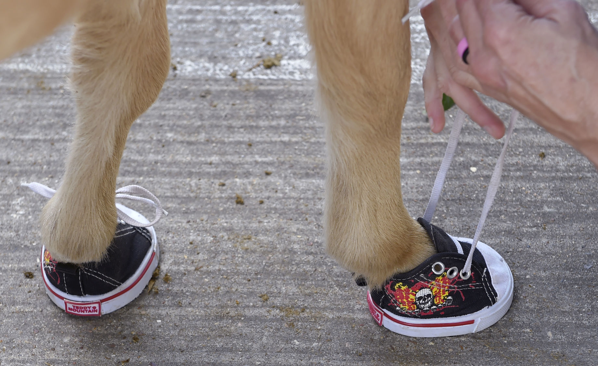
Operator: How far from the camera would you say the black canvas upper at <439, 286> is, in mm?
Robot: roughly 504 mm
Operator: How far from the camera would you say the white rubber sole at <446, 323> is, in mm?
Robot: roughly 509 mm
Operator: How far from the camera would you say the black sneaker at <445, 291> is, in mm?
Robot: roughly 506 mm
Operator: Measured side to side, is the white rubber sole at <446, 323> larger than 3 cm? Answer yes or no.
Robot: yes
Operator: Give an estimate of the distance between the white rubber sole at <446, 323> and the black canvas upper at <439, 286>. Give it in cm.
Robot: roughly 2.6 cm
